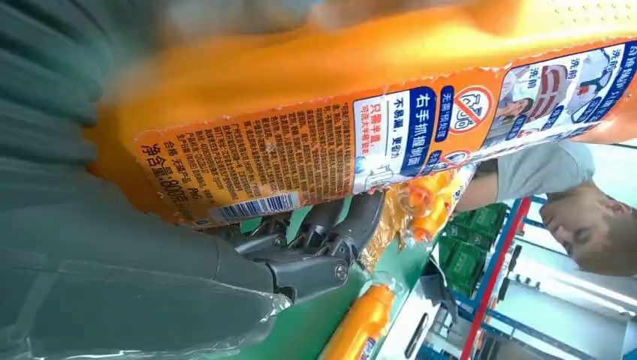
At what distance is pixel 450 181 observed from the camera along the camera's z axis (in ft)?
1.906

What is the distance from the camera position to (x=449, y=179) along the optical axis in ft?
1.869
